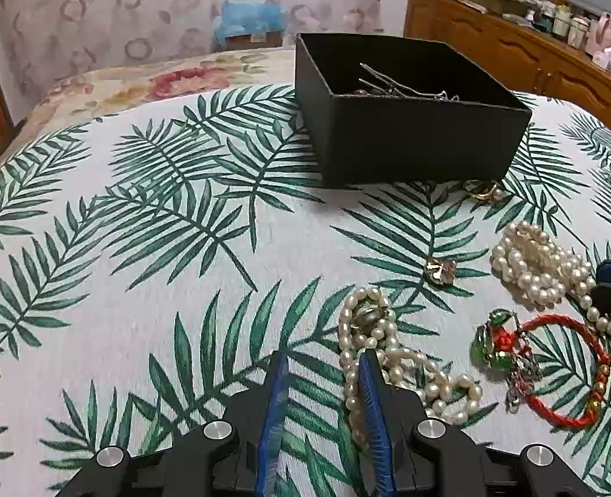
Q1. What's the z-distance of pixel 255,479 from the camera? Use cm.
A1. 6.4

Q2. how far is pixel 313,231 from pixel 142,218 in real life
Use cm.
A2. 9.5

Q3. distance from camera to pixel 427,266? Use cm.
A3. 16.3

Q4. Which is further into the scene, pixel 593,476 or pixel 213,154?
A4. pixel 213,154

